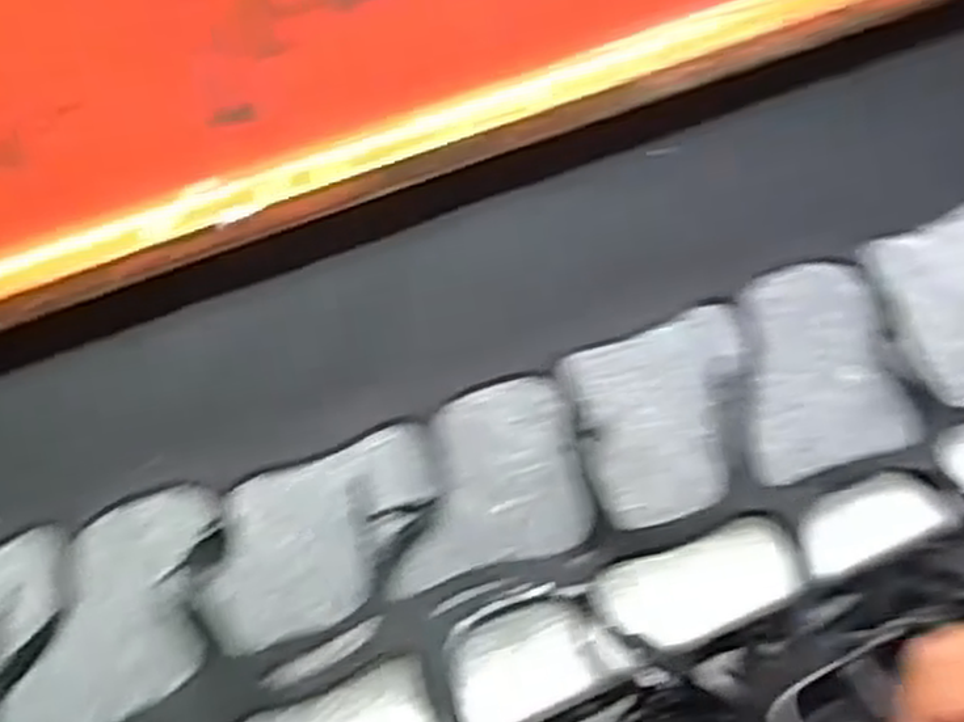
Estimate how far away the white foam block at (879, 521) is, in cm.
53.1
